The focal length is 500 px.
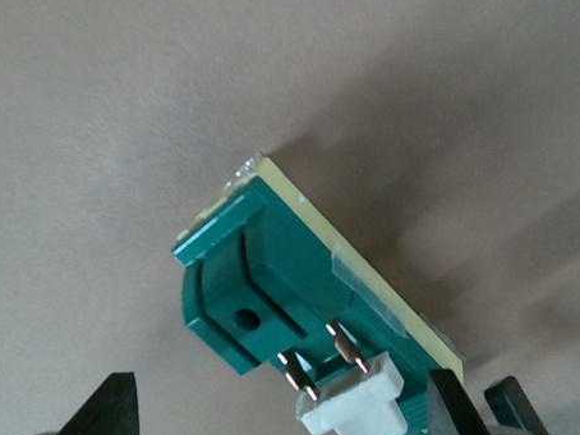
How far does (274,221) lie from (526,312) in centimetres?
10.7

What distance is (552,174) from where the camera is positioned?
16.0 cm

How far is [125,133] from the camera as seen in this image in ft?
0.615

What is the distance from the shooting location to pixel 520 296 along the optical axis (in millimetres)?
185

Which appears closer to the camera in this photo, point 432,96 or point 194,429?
point 432,96

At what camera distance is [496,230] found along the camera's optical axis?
17.4 centimetres

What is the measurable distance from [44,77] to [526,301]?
0.654 ft

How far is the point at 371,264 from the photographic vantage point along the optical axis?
7.51 inches

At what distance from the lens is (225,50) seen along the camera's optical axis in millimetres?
164

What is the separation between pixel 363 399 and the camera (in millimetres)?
166

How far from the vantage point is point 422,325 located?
191 millimetres

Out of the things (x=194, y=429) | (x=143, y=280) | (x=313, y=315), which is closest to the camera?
(x=313, y=315)

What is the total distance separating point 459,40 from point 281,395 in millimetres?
174

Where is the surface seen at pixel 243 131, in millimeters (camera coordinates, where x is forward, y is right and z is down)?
(177, -16, -31)

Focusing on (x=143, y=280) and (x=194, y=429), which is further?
(x=194, y=429)

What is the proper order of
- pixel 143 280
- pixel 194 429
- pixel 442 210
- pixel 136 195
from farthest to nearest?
pixel 194 429
pixel 143 280
pixel 136 195
pixel 442 210

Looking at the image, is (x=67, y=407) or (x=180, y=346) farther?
(x=67, y=407)

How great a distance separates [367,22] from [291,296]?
0.088 metres

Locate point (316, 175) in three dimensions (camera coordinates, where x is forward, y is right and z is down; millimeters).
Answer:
(179, 10, -15)

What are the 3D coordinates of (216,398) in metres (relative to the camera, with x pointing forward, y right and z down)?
(0.247, -0.036, 0.088)

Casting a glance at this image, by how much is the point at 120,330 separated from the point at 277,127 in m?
0.131

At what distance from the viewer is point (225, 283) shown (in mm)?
156

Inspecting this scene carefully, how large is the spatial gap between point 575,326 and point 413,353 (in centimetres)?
6.7
